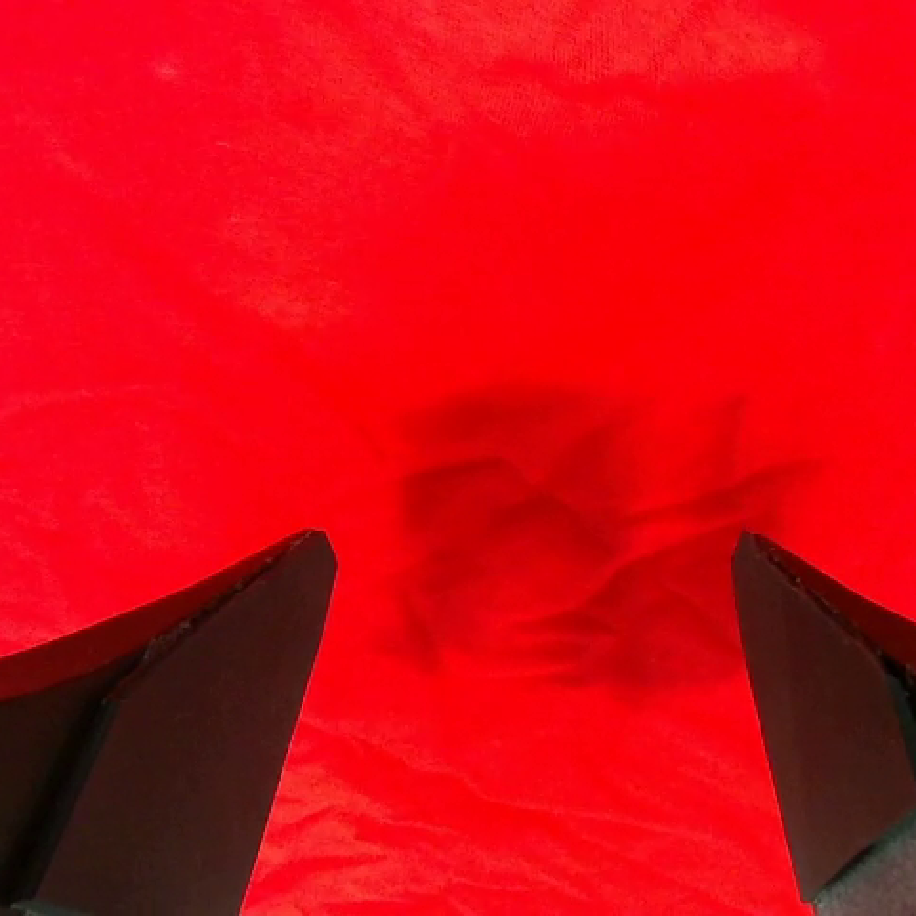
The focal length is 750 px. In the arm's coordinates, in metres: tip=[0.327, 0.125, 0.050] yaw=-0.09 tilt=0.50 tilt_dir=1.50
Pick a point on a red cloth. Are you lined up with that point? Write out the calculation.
Red cloth: at (527, 296)
Spot straight below the gripper: (540, 479)
Error right in the image ≈ -0.003 m
Error up in the image ≈ 0.044 m
Image right, in the arm's axes = (cos(yaw), sin(yaw)) = (cos(-0.09), sin(-0.09)) = (0.996, -0.090)
Image up, in the arm's axes = (-sin(yaw), cos(yaw)) = (0.090, 0.996)
Move = error right × image right + error up × image up = -0.003 × (0.996, -0.090) + 0.044 × (0.090, 0.996) = (0.001, 0.044) m
New position = tip + move = (0.327, 0.125) + (0.001, 0.044) = (0.328, 0.169) m
Length of the move = √(0.001² + 0.044²) = 0.044 m
Lined up (within 0.02 m)? 0.044 ≥ 0.02, so no
